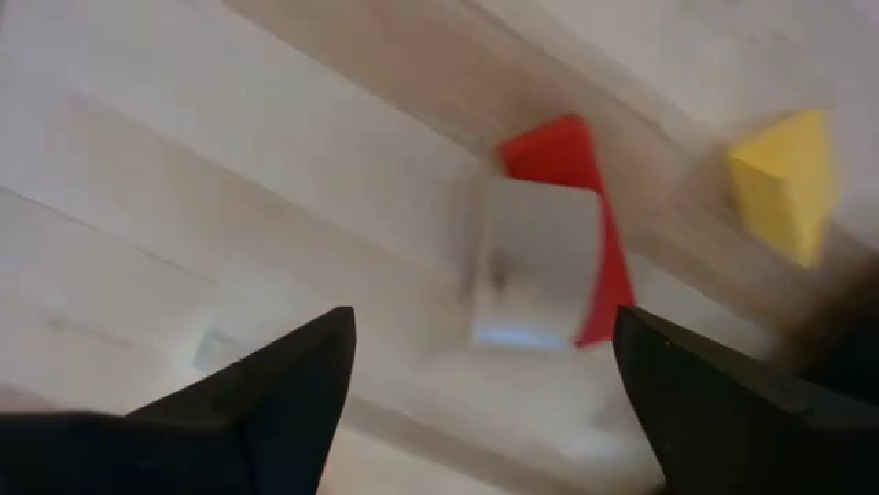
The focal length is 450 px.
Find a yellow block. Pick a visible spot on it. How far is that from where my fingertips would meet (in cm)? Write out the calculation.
Where the fingertips would meet: pixel (488, 326), depth ≈ 10.9 cm
Yellow block: pixel (779, 162), depth ≈ 13.7 cm
Forward = object depth - fingertip depth = 13.7 - 10.9 = 2.8 cm
Right of the fingertips ≈ 9.3 cm
Down from the fingertips ≈ -4.6 cm
Straight-line distance = sqrt(forward^2 + right^2 + down^2) = sqrt(2.8^2 + 9.3^2 + (-4.6)^2) = 10.7 cm
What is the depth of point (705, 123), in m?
0.14
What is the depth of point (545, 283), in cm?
12.3
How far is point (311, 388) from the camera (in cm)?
7.9
